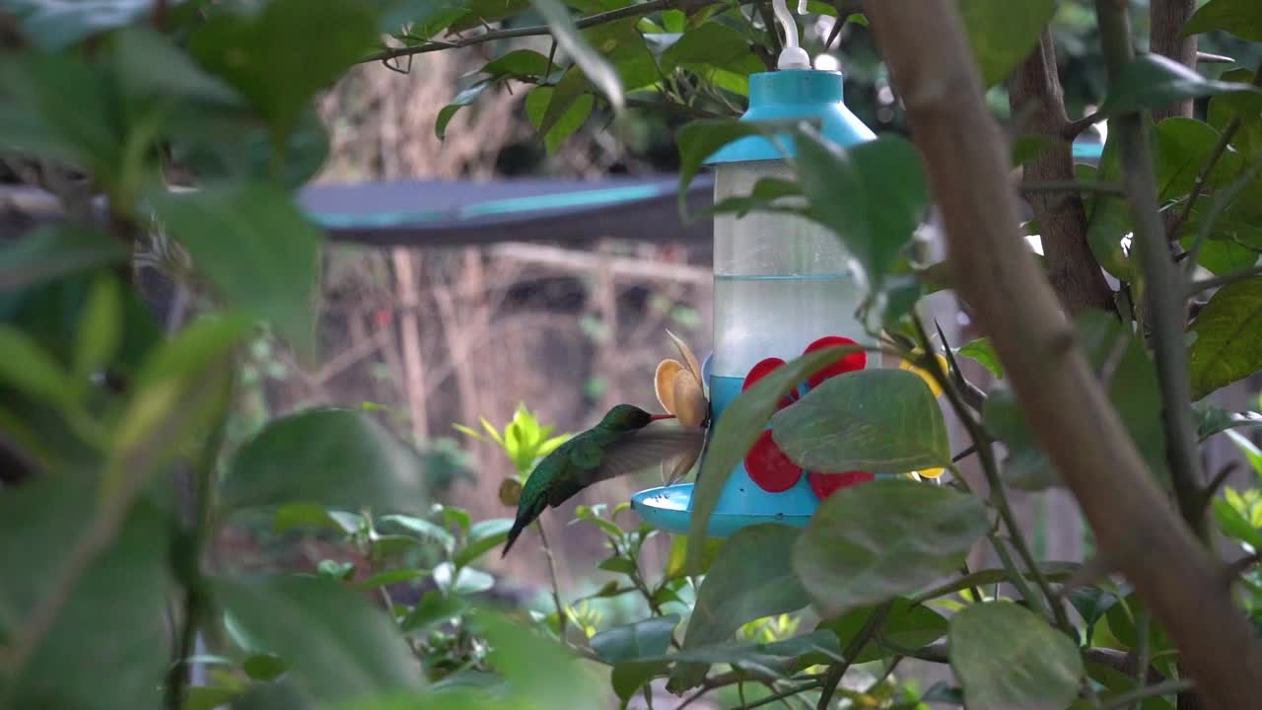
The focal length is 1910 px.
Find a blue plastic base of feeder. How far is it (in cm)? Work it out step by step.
Position in the image: (680, 513)
Endpoints: (631, 504), (805, 526)
Size in the image = √((805 − 631)² + (526 − 504)²) = 175 px
Actual size ≈ 9.1 cm
Distance from the camera = focal length × actual size / size in the image = 1910 × 9.1 / 175 = 99.3 cm
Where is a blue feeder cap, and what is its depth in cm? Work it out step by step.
Position in the image: (794, 106)
Endpoints: (706, 161), (843, 99)
Size in the image = √((843 − 706)² + (161 − 99)²) = 150 px
Actual size ≈ 7.7 cm
Distance from the camera = focal length × actual size / size in the image = 1910 × 7.7 / 150 = 98.0 cm
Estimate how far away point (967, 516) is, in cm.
68.4
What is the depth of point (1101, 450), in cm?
60.7
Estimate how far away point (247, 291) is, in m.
0.530
